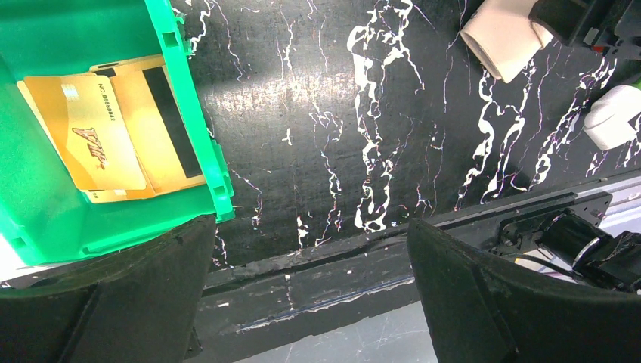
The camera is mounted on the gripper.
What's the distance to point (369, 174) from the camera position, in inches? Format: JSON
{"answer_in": 13.1}

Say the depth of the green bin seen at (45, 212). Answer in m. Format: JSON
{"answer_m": 0.203}

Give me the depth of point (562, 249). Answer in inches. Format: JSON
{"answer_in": 17.1}

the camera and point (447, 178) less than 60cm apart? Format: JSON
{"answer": true}

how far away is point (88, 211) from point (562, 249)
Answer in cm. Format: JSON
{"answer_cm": 54.6}

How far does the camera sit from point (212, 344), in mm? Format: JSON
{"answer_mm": 385}

